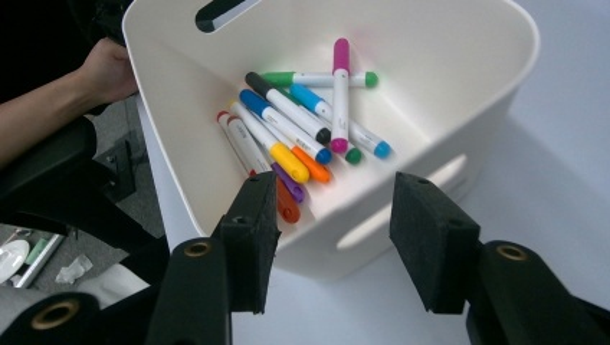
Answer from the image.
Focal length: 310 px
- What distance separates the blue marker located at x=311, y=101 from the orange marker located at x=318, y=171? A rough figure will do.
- About 81 mm
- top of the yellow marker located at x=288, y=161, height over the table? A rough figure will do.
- About 31 mm
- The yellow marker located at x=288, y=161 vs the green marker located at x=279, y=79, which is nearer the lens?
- The yellow marker
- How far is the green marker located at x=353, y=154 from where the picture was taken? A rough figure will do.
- About 282 mm
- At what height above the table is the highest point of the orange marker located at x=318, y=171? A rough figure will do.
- About 23 mm
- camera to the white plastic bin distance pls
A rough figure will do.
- About 221 mm
